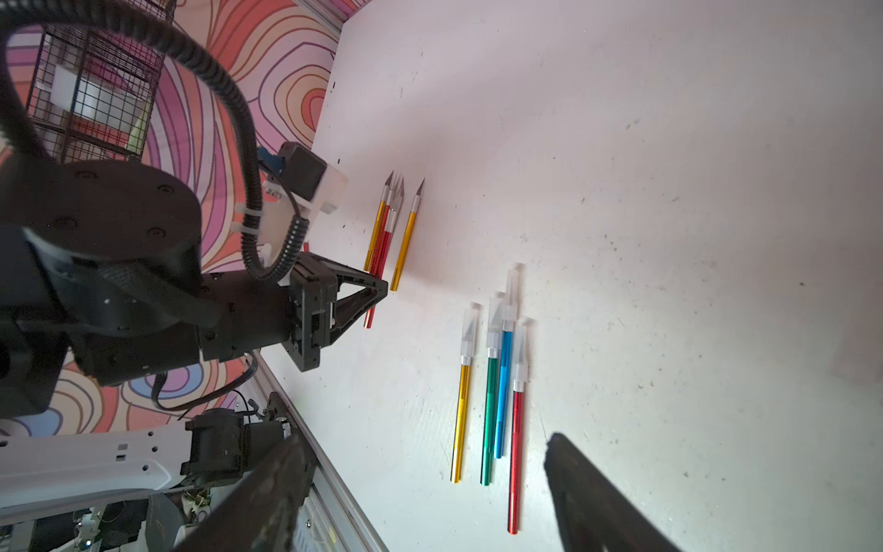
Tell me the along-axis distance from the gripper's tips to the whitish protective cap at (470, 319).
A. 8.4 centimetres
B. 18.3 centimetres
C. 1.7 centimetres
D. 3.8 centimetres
B

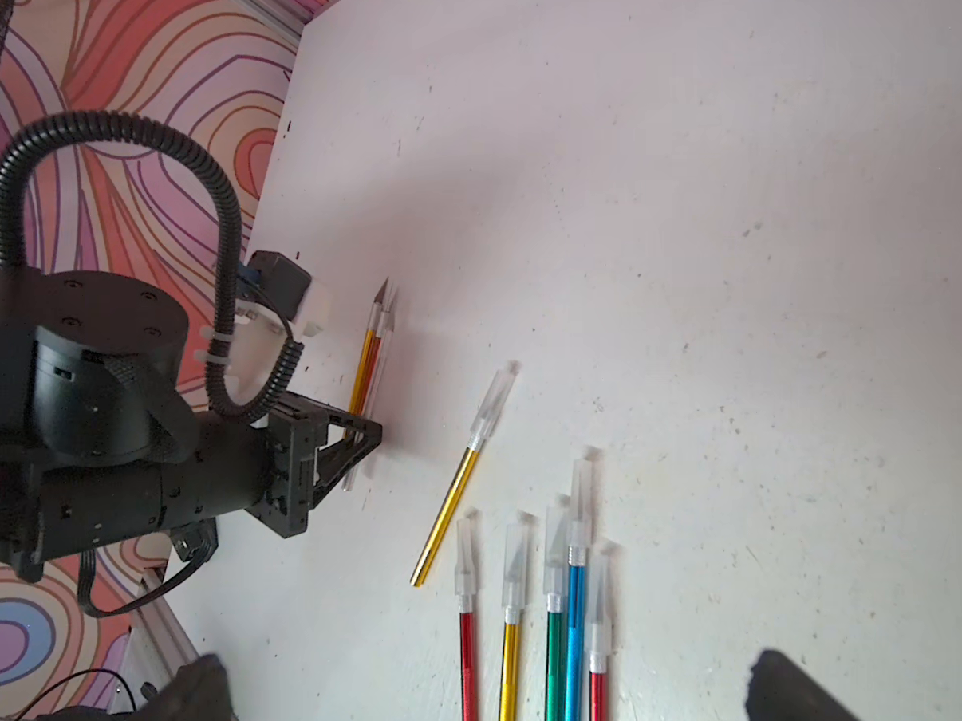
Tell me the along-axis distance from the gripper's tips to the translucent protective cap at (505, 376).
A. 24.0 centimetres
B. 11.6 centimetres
A

